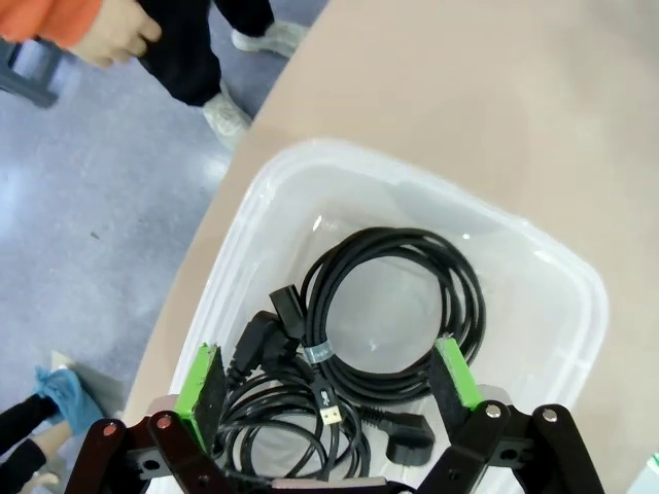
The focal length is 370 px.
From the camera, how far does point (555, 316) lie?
0.199 meters

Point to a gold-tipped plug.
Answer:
(332,415)

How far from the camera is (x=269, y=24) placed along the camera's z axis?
0.981 meters

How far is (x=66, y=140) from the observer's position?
116.1 cm

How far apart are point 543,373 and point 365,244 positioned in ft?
0.460

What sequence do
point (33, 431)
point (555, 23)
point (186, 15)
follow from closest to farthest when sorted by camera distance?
point (555, 23) < point (186, 15) < point (33, 431)

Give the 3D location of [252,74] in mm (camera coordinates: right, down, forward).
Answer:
(-250, -602, 1135)

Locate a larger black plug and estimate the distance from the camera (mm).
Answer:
[411,449], 243 mm

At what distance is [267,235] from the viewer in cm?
20.2

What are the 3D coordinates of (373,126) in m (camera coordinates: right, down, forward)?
(0.035, -0.099, 0.274)

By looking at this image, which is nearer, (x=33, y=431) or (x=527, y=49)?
(x=527, y=49)

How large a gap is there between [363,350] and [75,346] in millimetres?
1454

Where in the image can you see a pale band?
(318, 353)

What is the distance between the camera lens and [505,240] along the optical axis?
0.179 m

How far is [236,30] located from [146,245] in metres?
0.789

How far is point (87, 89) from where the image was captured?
113.8 centimetres

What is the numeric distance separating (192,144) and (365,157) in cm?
112.5

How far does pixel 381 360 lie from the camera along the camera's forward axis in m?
0.283

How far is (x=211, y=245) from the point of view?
0.946ft

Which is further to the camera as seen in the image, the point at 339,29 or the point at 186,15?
the point at 186,15
